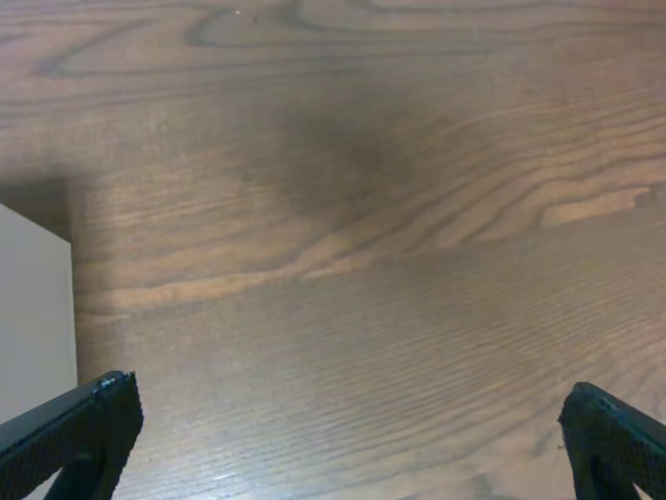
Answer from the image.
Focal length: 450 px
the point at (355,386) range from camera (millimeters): 358
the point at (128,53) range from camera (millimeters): 431
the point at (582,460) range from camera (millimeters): 87
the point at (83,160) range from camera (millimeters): 400
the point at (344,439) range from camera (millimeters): 347
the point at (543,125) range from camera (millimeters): 433
